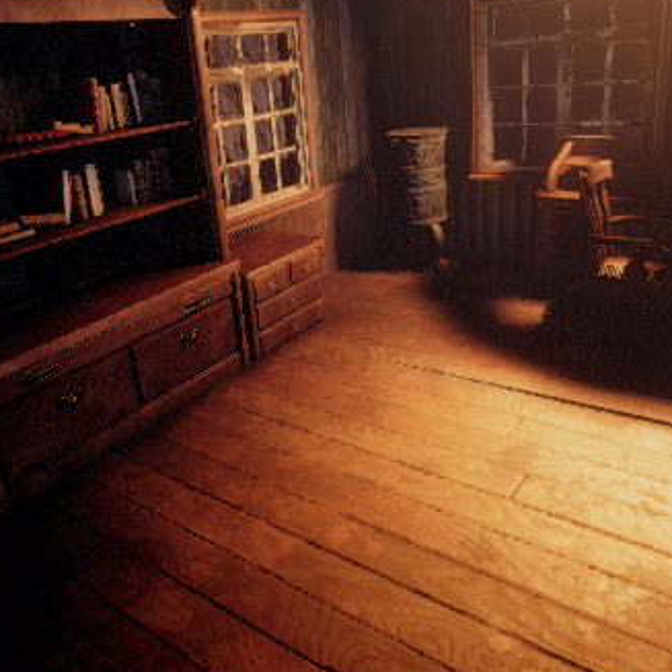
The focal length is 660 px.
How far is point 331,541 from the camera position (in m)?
3.11

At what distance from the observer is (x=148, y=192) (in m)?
4.18

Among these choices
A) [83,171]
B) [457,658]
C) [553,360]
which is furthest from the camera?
[553,360]

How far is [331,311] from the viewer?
563 centimetres

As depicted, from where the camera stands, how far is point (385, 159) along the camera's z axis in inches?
269

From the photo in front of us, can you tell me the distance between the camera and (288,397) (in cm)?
433

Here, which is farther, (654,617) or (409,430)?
(409,430)

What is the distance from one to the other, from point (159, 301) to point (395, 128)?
147 inches

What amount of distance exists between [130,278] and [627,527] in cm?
311

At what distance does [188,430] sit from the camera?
402 centimetres

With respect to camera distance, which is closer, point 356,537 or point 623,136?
point 356,537

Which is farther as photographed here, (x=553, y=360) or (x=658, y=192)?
(x=658, y=192)

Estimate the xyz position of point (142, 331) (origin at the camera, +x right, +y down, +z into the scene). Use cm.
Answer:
(-118, -3, 391)

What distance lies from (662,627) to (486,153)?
177 inches

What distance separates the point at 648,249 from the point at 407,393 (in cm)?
179

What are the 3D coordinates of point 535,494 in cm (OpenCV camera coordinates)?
(93, 74, 336)

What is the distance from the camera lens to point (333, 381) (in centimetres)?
449

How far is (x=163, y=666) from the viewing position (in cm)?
254

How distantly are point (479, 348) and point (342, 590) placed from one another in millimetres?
2412

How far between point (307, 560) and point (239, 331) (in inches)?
78.9

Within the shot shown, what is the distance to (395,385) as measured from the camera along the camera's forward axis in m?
4.40

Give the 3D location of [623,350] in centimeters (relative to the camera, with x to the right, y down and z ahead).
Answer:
(191, 7, 467)

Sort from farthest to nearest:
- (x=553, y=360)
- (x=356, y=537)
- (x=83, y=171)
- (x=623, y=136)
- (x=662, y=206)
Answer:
1. (x=623, y=136)
2. (x=662, y=206)
3. (x=553, y=360)
4. (x=83, y=171)
5. (x=356, y=537)
